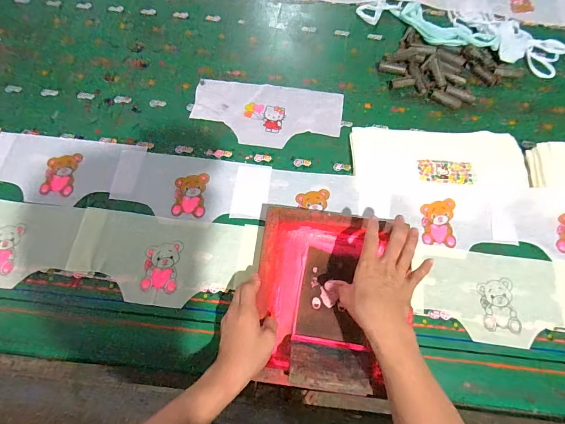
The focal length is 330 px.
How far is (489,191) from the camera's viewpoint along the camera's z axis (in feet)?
1.987

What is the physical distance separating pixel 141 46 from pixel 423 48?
620 mm

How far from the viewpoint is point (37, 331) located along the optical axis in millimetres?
552

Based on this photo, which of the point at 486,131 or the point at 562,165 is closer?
the point at 562,165

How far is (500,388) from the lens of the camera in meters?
0.537

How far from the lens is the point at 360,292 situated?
442 mm

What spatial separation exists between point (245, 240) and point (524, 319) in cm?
47.8

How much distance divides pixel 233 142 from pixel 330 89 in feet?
0.777

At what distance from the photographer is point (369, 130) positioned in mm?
660

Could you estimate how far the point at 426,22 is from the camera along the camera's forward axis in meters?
0.745

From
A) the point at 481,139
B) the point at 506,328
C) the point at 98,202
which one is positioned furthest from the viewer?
the point at 481,139

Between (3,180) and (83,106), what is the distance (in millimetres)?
201

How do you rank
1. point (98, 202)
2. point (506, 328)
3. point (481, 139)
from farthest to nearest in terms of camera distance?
point (481, 139) → point (98, 202) → point (506, 328)

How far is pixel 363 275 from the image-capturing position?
452 millimetres

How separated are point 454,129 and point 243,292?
53.2 cm

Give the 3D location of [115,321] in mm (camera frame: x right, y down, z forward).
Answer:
(-270, 177, 536)

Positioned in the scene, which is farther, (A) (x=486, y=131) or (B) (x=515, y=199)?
(A) (x=486, y=131)

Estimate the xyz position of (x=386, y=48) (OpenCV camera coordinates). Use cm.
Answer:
(23.1, -36.2, 73.3)

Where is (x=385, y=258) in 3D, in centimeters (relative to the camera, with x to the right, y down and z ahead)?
(14.4, 6.5, 46.3)

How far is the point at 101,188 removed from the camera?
60.9 centimetres

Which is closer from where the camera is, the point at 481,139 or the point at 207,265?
the point at 207,265

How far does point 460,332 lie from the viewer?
530 mm

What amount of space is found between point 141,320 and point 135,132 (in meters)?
0.362
